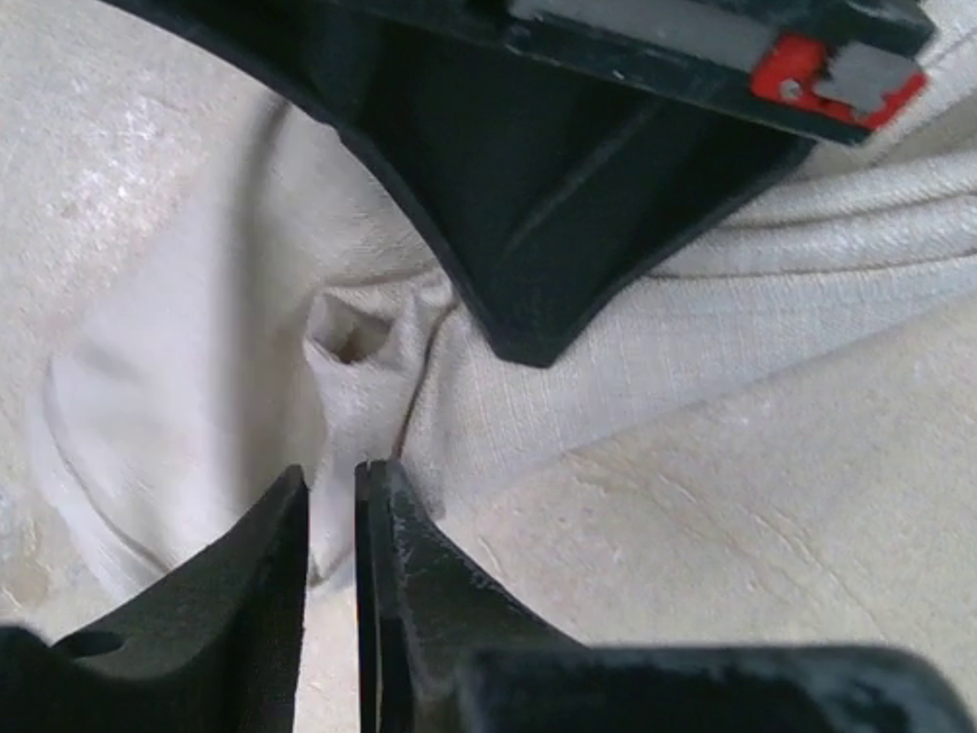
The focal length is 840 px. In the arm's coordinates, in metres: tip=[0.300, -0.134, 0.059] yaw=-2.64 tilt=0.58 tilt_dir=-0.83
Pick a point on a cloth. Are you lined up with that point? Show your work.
Cloth: pixel (282, 348)
Spot straight below the gripper: (376, 412)
Offset right in the picture ~ -0.024 m
Offset up in the picture ~ 0.011 m
Picture right, in the arm's axes = (cos(yaw), sin(yaw)) = (cos(-2.64), sin(-2.64)) = (-0.877, -0.481)
Picture up, in the arm's axes = (-sin(yaw), cos(yaw)) = (0.481, -0.877)
Move = offset right * picture right + offset up * picture up = -0.024 * (-0.877, -0.481) + 0.011 * (0.481, -0.877) = (0.026, 0.002) m
Goal = tip + move = (0.300, -0.134) + (0.026, 0.002) = (0.326, -0.132) m
Distance to move = sqrt(0.026**2 + 0.002**2) = 0.026 m
Lined up (within 0.02 m)? 0.026 >= 0.02, so no
